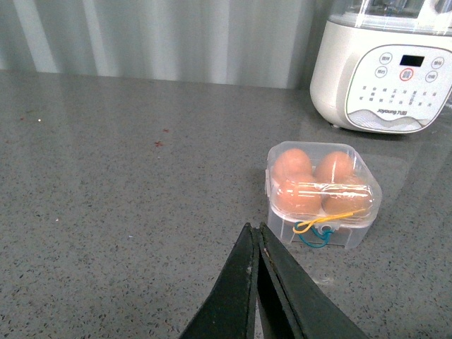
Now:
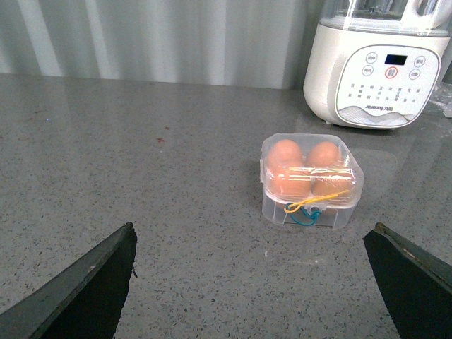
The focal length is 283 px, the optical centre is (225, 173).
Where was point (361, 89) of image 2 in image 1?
[374, 91]
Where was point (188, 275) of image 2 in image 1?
[186, 304]
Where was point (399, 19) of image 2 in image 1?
[415, 16]
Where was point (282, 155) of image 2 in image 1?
[290, 167]
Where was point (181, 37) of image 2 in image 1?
[181, 33]
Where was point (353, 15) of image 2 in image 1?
[366, 11]
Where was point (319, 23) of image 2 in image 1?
[328, 20]
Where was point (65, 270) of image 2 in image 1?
on the gripper
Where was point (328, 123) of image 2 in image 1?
[336, 126]
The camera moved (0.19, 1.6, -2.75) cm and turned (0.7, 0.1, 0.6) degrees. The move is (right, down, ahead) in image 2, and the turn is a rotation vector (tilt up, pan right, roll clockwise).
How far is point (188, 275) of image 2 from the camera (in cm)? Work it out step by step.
In image 1: (186, 304)
Lens distortion: small
Corrected for the turn = (186, 304) rotated by (-0.7, -0.1, -0.6) degrees = (187, 309)
Shift in y = 309 - 275 = 34 px
Pixels from centre = 309 - 173 = 136 px
Depth = (focal length * move down - pixels from centre * move ahead) / shift = (283 * 1.6 - 136 * (-2.75)) / 34 = (452.8 - (-374)) / 34 = 826.8 / 34 = 24.3 cm
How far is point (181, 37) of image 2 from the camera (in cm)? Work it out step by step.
In image 1: (181, 33)
Lens distortion: small
Corrected for the turn = (181, 33) rotated by (-0.7, -0.1, -0.6) degrees = (179, 38)
Shift in x = 179 - 181 = -2 px, too small to triangulate
Depth ~ 69.3 cm
